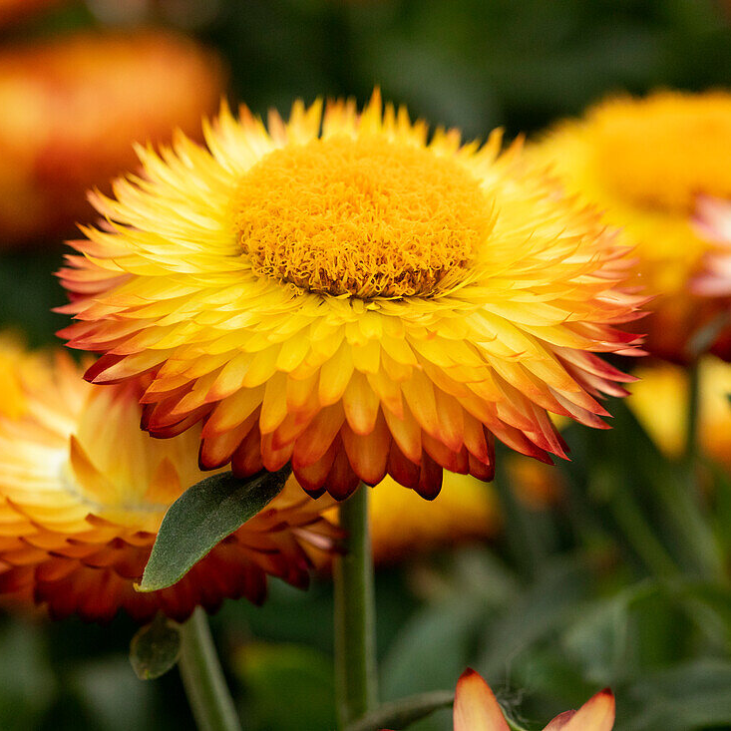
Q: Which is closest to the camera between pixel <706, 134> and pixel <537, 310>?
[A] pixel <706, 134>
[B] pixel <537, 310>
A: B
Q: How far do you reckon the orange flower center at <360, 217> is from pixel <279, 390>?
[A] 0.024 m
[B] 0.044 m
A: A
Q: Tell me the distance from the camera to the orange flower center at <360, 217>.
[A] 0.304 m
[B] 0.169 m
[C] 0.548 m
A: B
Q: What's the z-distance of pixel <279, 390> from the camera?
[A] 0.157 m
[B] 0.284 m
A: A
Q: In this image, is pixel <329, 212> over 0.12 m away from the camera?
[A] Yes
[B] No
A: A
